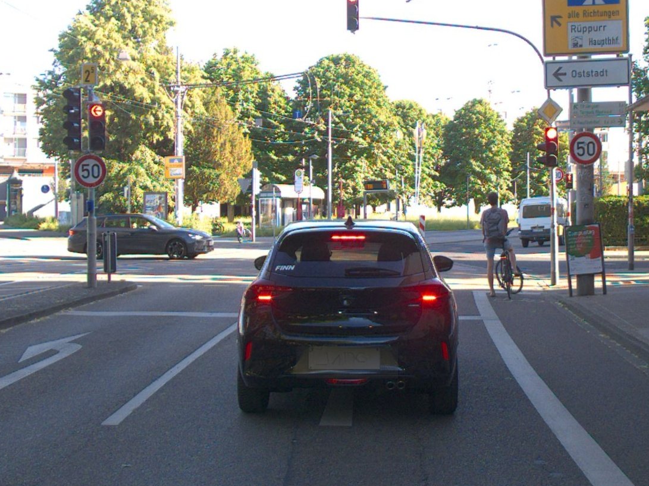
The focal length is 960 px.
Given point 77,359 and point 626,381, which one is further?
point 77,359

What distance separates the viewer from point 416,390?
7362 millimetres

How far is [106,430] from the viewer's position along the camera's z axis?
271 inches

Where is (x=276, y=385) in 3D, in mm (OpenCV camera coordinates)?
(-344, 982, 7028)

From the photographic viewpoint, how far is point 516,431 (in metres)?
6.82

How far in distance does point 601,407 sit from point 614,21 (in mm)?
11146

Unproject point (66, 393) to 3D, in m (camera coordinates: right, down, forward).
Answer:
(-2.14, 1.19, 8.19)

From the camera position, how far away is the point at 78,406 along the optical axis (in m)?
7.69

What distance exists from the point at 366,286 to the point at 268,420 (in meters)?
1.17

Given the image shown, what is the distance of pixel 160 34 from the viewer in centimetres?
6079

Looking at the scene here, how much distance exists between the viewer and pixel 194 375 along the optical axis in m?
9.00

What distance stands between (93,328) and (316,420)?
6.34m

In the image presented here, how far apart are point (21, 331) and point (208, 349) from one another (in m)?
2.88

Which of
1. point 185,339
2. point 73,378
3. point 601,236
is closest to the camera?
point 73,378

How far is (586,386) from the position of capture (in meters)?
8.42

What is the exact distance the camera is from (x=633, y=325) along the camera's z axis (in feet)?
39.0

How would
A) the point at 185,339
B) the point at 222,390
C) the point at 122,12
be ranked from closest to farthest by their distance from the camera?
the point at 222,390, the point at 185,339, the point at 122,12

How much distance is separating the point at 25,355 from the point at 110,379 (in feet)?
6.27

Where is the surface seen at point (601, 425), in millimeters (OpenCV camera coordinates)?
(2039, 1283, 7006)

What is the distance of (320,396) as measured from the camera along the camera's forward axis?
25.8ft

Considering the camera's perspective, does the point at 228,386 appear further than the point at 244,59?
No

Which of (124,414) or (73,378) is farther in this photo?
(73,378)

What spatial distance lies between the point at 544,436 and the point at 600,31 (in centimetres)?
1198
